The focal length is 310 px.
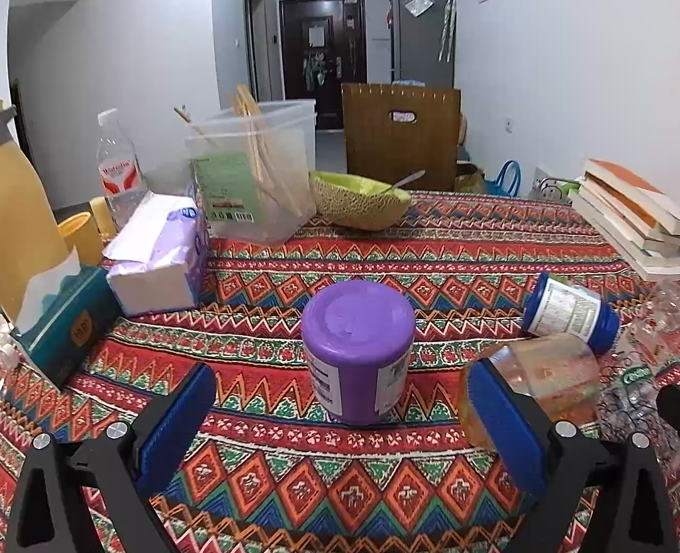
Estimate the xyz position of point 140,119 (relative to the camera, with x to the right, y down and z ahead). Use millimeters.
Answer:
(-1768, -1391, 2112)

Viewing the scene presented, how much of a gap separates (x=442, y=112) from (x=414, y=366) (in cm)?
90.9

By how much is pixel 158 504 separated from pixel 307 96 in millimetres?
4714

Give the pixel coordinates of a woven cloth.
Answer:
(395, 484)

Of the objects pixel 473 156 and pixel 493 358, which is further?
pixel 473 156

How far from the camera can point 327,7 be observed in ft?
10.241

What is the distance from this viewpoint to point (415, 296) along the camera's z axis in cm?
32.1

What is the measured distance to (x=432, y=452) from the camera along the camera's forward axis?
0.189 metres

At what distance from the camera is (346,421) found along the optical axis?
188 millimetres

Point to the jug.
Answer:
(2, 209)

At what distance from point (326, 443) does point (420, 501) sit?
3.10 inches

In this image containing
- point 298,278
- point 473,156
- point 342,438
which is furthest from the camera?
point 473,156

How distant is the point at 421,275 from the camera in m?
0.349

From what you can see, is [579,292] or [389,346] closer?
[389,346]

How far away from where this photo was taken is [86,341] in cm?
24.9

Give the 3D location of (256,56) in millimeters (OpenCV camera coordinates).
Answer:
(-951, -2517, 2853)

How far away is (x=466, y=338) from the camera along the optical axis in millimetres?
271

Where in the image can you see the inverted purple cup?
[357, 349]

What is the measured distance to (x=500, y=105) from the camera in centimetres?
153.0

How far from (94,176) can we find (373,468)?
11.991 feet
